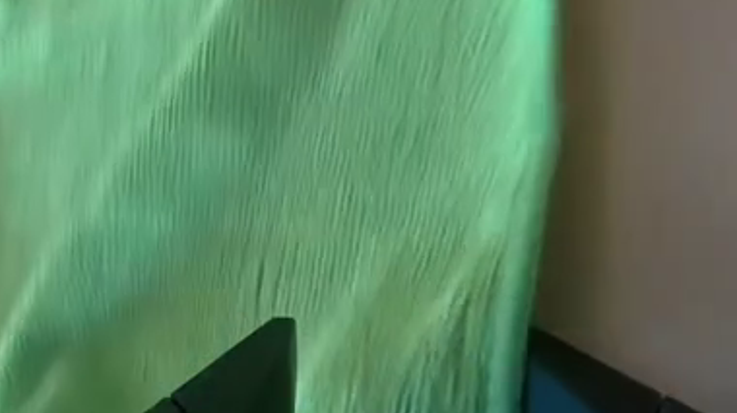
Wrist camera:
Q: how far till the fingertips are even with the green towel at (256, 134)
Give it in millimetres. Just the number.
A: 60
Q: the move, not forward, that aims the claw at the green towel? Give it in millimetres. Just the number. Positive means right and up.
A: (-33, 26)
